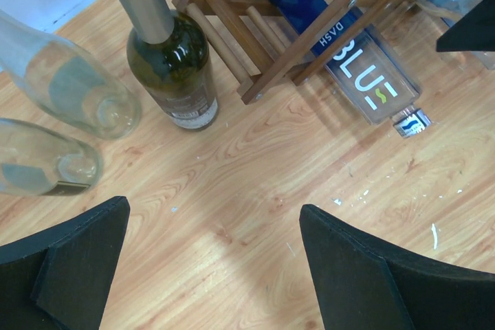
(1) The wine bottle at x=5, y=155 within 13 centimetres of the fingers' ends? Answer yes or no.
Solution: no
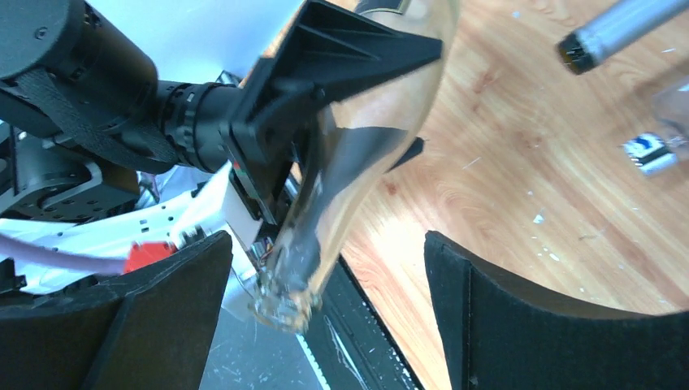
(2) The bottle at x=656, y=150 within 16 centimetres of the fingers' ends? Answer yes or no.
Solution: no
